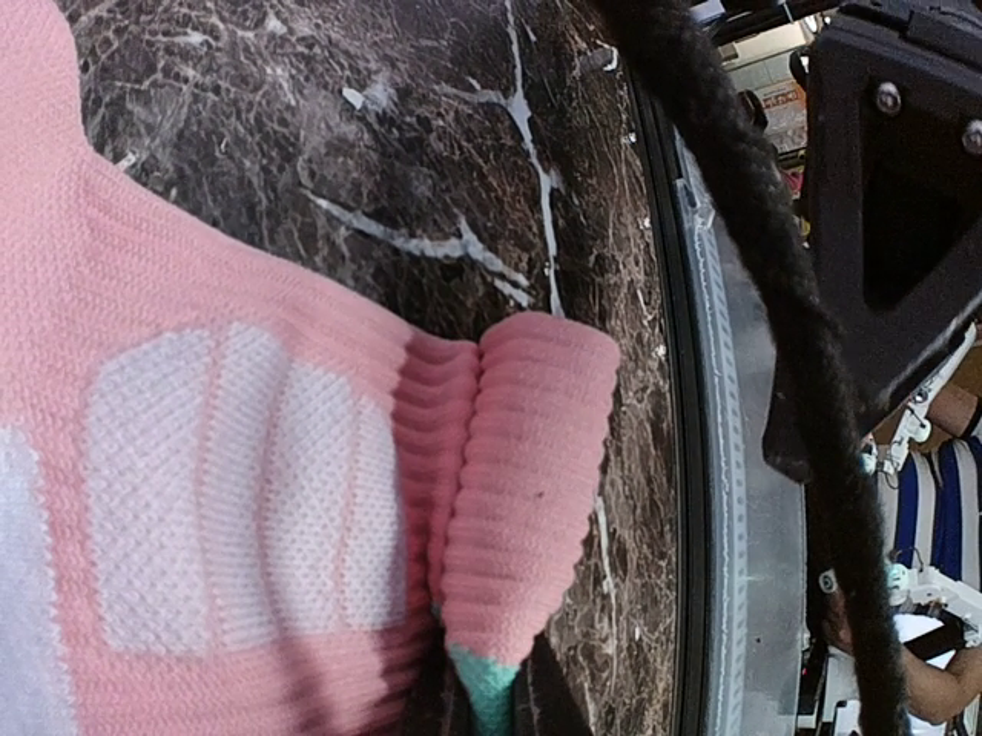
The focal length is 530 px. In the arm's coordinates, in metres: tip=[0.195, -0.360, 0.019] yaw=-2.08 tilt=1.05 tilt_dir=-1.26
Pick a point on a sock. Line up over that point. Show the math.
Sock: pixel (257, 471)
Spot straight below the gripper: (451, 641)
Error right in the picture: about -0.048 m
Error up in the picture: about 0.033 m
Picture right, in the arm's axes = (cos(yaw), sin(yaw)) = (cos(-2.08), sin(-2.08)) = (-0.487, -0.873)
Picture up, in the arm's axes = (-sin(yaw), cos(yaw)) = (0.873, -0.487)
Move = error right * picture right + error up * picture up = -0.048 * (-0.487, -0.873) + 0.033 * (0.873, -0.487) = (0.052, 0.026) m
New position = tip + move = (0.195, -0.360) + (0.052, 0.026) = (0.247, -0.334) m
Distance to move = sqrt(0.052^2 + 0.026^2) = 0.058 m
Lined up before moving (within 0.02 m)? 0.058 >= 0.02, so no
